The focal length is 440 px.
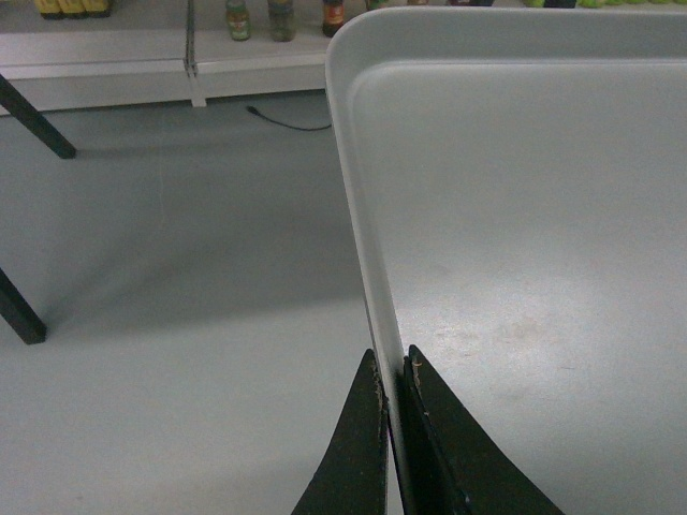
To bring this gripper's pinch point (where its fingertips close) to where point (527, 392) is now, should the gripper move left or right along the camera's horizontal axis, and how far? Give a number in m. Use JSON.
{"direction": "right", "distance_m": 0.034}

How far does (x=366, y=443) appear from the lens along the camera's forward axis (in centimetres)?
6.8

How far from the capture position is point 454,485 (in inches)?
2.53

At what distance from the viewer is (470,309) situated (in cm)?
11.1

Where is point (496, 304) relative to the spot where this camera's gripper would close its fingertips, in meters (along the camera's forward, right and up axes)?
(0.013, 0.030, 0.012)

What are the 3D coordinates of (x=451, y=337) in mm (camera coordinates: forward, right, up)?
(107, 25, -18)

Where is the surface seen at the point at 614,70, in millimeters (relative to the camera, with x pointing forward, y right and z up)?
(176, 109, 80)

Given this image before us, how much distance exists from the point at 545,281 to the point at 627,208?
0.044 meters

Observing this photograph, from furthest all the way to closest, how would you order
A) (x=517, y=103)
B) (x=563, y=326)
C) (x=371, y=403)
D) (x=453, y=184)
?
(x=517, y=103) → (x=453, y=184) → (x=563, y=326) → (x=371, y=403)

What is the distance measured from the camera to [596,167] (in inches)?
5.65

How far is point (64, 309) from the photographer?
1000 millimetres

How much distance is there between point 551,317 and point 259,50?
137.9 cm

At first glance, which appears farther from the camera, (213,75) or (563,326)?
(213,75)

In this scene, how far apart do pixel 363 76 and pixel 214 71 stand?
128.9cm

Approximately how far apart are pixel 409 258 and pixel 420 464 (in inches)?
2.13

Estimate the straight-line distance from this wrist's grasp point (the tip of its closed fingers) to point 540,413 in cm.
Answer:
3.8

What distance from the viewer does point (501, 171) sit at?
139 millimetres

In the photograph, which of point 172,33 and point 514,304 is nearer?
point 514,304

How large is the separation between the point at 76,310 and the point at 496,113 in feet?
3.618

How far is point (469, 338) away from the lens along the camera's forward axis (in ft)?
0.353

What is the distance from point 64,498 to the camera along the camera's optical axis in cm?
79.8

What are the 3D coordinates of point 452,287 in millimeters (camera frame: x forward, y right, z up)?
(114, 27, -6)

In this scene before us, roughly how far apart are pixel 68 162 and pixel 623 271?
4.742 feet

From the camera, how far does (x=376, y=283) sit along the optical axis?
0.108 meters

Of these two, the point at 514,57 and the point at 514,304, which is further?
the point at 514,57

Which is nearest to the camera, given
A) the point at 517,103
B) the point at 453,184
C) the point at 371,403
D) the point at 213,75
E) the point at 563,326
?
the point at 371,403

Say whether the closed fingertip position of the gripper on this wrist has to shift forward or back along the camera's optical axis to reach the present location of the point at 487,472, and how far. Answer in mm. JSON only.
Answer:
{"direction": "back", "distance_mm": 37}
